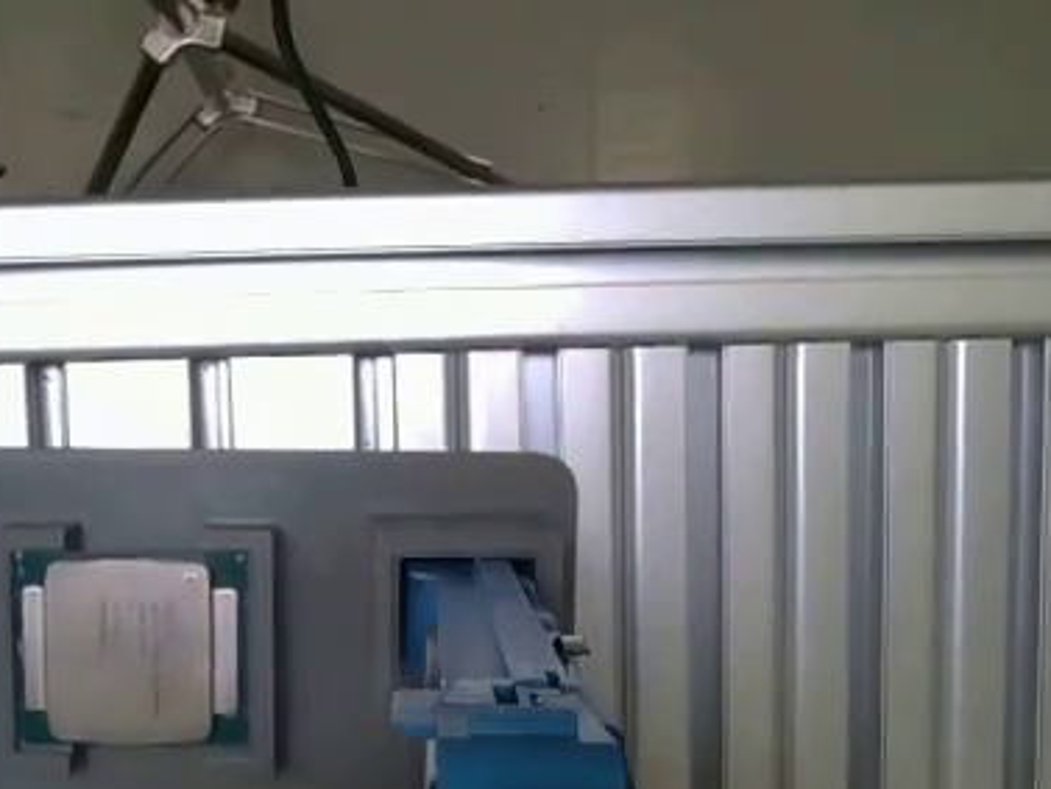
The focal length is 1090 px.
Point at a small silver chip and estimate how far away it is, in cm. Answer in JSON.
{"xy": [129, 623], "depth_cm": 24.5}
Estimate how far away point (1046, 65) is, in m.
1.058
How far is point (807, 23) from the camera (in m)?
1.048
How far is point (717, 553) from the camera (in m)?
0.268
